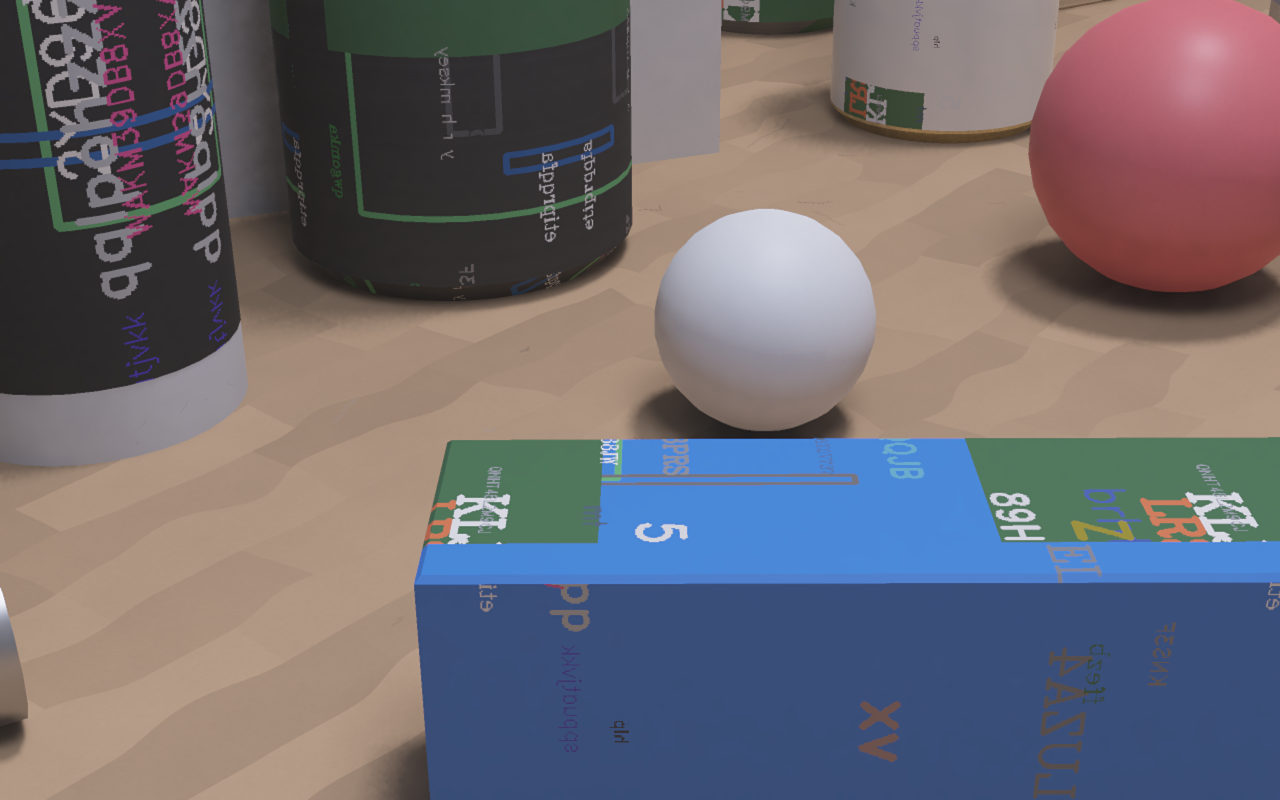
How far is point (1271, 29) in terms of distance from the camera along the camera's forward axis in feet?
1.205

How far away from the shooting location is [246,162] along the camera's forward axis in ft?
1.457

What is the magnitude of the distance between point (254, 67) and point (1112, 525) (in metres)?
0.292

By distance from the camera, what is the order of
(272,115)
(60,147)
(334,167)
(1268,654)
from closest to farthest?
(1268,654) → (60,147) → (334,167) → (272,115)

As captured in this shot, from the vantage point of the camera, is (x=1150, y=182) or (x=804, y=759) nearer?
(x=804, y=759)

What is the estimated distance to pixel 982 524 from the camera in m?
0.209

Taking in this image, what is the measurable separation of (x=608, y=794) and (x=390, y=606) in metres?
0.079

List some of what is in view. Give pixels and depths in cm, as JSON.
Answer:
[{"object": "ball", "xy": [1165, 145], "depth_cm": 35.9}]

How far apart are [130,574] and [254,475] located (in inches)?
1.48

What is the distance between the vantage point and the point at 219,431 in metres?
0.338

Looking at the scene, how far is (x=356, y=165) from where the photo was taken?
381mm

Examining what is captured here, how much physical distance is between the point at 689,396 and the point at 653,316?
64 mm

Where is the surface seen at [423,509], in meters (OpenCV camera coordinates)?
(-0.039, 0.020, 0.310)

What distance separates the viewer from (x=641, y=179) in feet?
1.557

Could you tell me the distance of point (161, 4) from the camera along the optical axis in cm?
30.4

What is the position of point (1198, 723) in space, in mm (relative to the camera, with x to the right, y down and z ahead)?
(68, 39, 207)

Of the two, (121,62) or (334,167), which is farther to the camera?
(334,167)

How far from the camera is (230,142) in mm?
440
